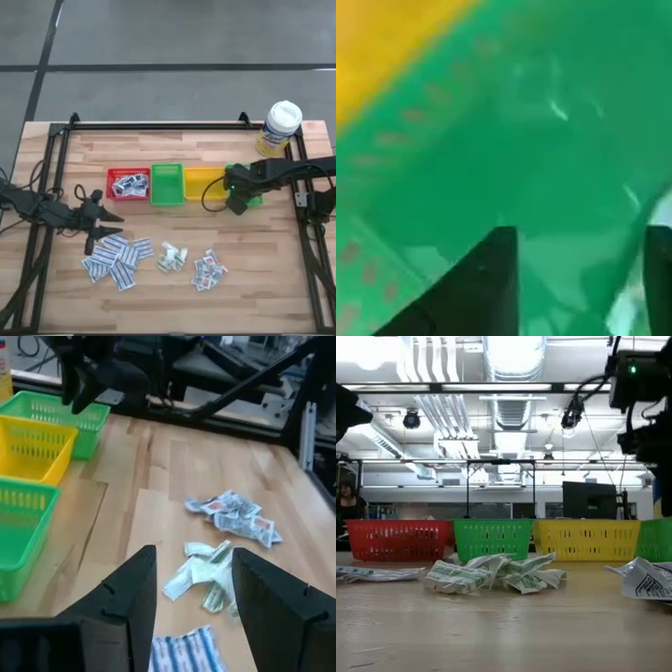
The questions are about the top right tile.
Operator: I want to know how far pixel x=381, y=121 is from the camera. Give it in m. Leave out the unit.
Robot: 0.112
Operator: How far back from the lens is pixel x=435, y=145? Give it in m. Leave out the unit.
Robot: 0.167
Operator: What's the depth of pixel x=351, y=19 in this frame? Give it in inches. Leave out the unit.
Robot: 6.2
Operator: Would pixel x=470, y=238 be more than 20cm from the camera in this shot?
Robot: no
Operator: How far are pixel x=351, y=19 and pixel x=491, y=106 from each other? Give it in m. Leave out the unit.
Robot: 0.043
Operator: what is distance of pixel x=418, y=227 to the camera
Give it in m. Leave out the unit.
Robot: 0.169
